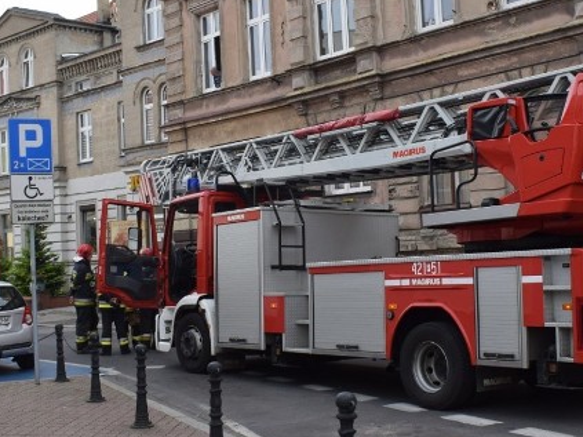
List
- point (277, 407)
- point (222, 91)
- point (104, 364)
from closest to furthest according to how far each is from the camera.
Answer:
point (277, 407)
point (104, 364)
point (222, 91)

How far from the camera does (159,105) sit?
3191 centimetres

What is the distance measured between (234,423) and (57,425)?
1.79 m

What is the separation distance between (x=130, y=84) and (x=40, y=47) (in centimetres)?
621

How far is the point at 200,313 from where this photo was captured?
14.2 metres

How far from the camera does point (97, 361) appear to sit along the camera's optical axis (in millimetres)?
11306

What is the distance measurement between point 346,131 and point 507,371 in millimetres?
4033

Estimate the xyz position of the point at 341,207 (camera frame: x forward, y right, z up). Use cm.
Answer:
(1377, 69, 16)

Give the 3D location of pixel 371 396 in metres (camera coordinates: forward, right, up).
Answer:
(11.53, 0.93, -2.06)

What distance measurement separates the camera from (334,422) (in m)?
10.1

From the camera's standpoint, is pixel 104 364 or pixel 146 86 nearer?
pixel 104 364

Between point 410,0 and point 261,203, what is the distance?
816 cm

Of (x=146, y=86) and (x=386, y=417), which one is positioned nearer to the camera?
(x=386, y=417)

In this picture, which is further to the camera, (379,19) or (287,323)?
(379,19)

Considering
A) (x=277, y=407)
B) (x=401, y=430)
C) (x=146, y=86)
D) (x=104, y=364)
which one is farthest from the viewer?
(x=146, y=86)

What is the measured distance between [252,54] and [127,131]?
30.8 ft

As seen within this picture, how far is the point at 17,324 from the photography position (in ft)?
52.0

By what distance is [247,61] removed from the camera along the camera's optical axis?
82.4 feet

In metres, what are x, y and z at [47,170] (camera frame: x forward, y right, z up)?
(12.96, -3.21, 0.64)

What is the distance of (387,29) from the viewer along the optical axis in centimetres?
2085

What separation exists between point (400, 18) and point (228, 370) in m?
9.39

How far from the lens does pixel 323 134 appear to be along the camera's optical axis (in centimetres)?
1285

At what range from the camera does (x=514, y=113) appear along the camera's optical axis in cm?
1014
